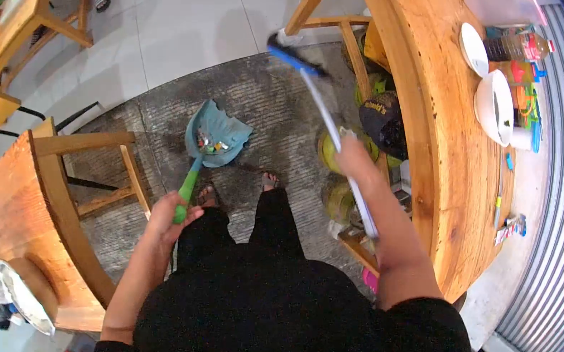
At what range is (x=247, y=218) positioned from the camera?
3.858 ft

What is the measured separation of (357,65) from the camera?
89.5 centimetres

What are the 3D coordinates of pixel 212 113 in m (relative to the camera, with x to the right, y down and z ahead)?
(-0.340, -0.307, 1.018)

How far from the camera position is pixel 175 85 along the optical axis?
94.9 centimetres

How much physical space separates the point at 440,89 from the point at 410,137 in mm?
141

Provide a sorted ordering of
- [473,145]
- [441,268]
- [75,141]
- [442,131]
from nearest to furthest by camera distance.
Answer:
[442,131], [473,145], [441,268], [75,141]

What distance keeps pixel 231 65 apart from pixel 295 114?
0.422 meters

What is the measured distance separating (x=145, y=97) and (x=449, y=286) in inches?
59.58

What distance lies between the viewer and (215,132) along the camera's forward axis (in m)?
1.034

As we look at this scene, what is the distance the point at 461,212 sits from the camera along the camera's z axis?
1.336 feet

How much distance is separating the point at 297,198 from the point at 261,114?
0.494m

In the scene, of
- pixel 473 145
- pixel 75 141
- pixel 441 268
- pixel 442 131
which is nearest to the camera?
pixel 442 131

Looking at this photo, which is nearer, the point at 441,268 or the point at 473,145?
the point at 473,145

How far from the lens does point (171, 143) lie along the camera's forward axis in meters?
1.006

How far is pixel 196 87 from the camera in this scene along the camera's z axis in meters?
0.978

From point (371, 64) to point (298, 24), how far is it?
1.316 feet

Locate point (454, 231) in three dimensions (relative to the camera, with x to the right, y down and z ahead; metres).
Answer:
(0.432, 0.136, 0.414)

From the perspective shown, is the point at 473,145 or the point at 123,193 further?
the point at 123,193

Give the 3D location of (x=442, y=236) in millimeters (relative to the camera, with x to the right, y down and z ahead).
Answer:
(381, 141, 405)

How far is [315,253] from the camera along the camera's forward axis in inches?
50.68

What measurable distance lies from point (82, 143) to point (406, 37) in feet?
5.019

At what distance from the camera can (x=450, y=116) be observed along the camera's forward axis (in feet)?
1.120
